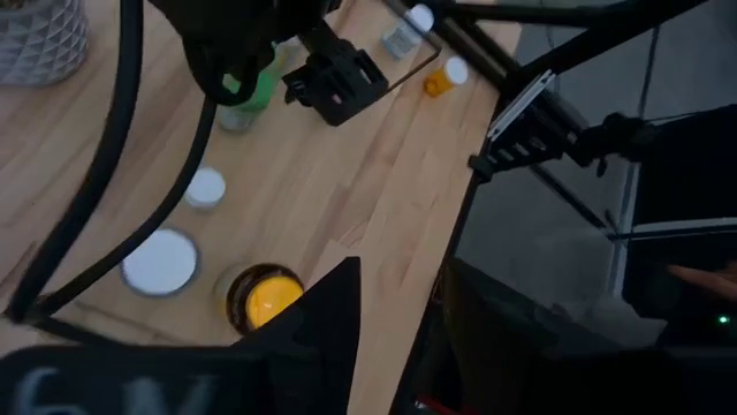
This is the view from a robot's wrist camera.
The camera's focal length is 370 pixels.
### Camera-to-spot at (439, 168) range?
~65.3 centimetres.

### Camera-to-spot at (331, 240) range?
~53.8 centimetres.

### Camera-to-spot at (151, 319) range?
~38.8 centimetres.

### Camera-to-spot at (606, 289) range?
~231.3 centimetres.

